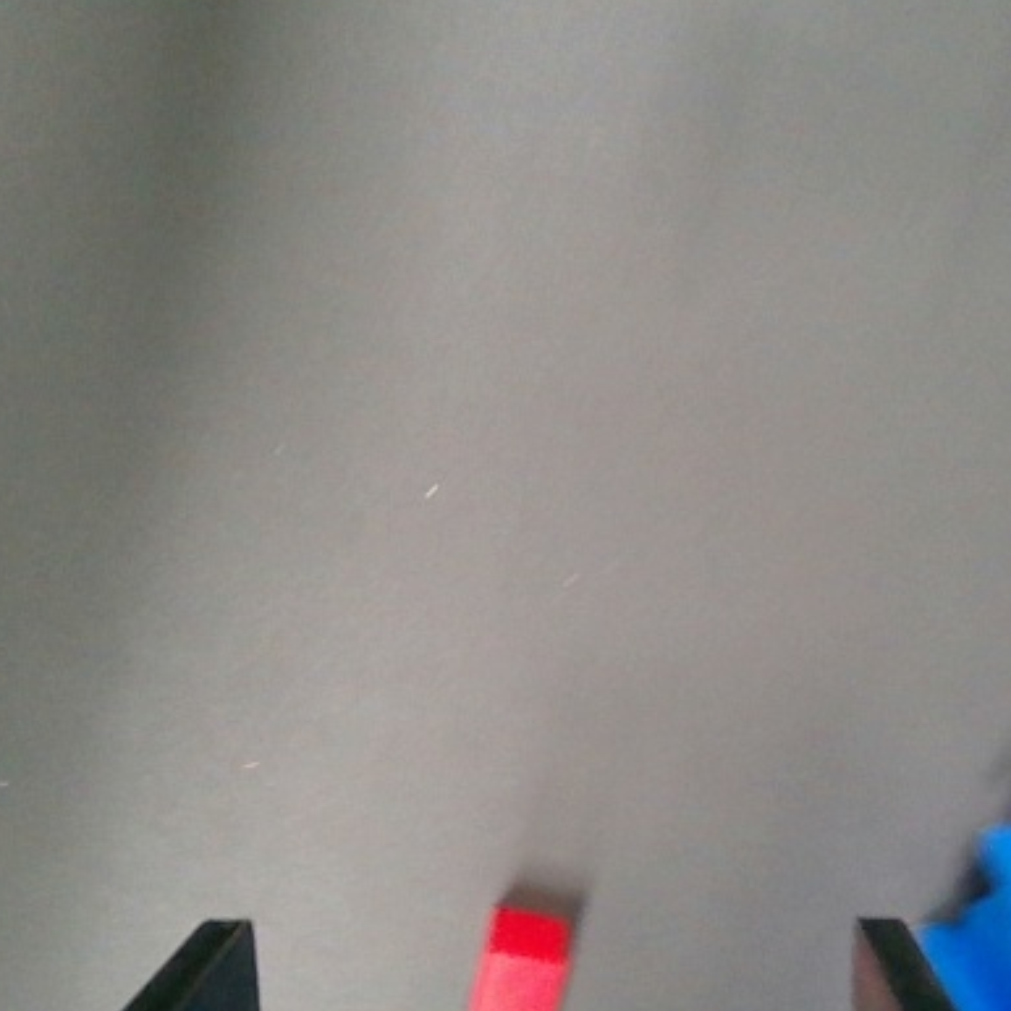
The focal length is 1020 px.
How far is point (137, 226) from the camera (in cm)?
39.2
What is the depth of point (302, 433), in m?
0.414
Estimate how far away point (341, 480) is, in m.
0.420
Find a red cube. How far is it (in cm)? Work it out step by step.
Pixel: (527, 954)
Endpoints: (483, 959), (567, 979)
Size in pixels = √((567 − 483)² + (979 − 959)²) = 86 px
Actual size ≈ 3.8 cm
Depth = focal length × actual size ÷ size in pixels = 1020 × 3.8 ÷ 86 = 45.1 cm
